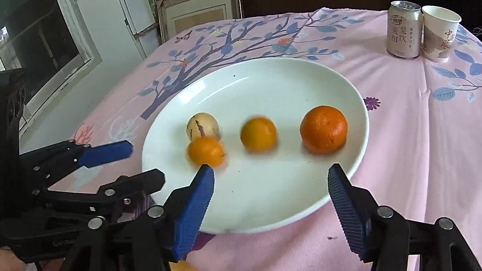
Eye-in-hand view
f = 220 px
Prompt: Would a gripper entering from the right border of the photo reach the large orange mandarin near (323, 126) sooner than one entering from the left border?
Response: Yes

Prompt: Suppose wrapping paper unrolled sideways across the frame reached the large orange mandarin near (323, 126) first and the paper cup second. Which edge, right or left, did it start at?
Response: Left

